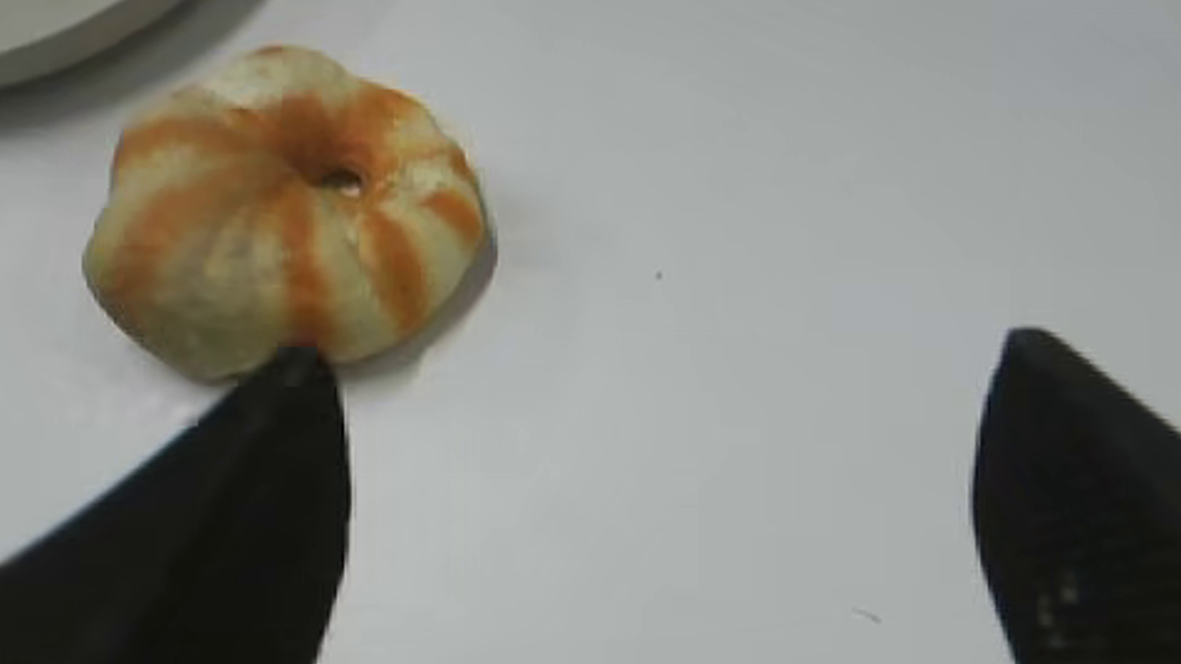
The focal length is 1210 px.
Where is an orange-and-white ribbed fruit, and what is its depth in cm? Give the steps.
Location: (290, 246)
Endpoints: (84, 273), (466, 161)
Size in the image = √((466 − 84)² + (273 − 161)²) = 398 px
Physical size ≈ 10.5 cm
Distance from the camera = focal length × physical size / size in the image = 1210 × 10.5 / 398 = 31.9 cm
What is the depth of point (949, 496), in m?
0.32
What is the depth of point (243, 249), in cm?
31.5
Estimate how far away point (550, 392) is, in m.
0.34
